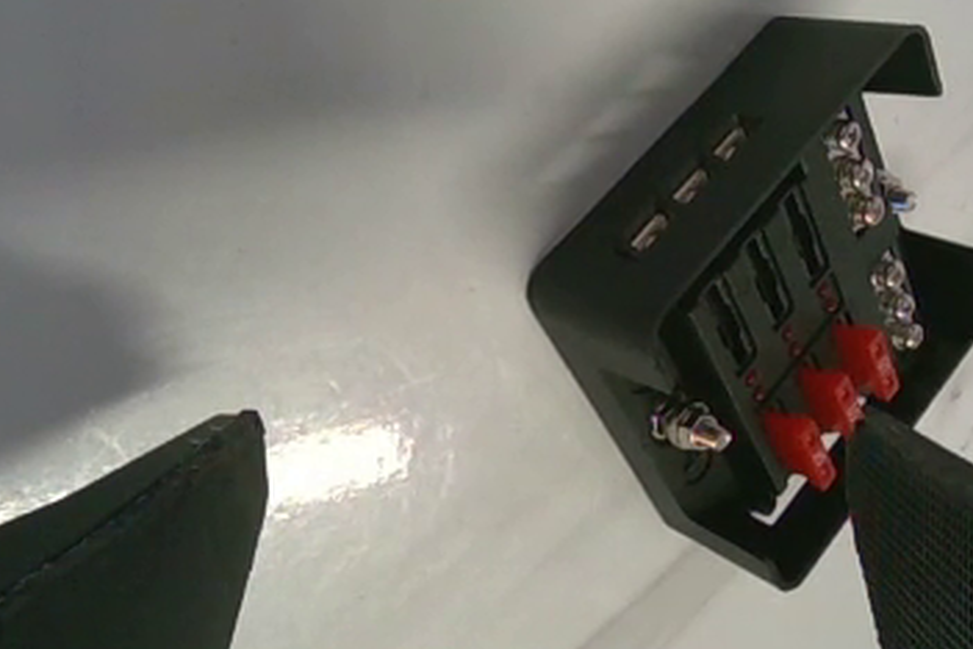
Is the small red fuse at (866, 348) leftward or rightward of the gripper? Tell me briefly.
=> Pretty sure it's right.
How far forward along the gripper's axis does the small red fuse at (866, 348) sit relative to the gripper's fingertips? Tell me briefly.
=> Roughly 5.0cm ahead of the tips.
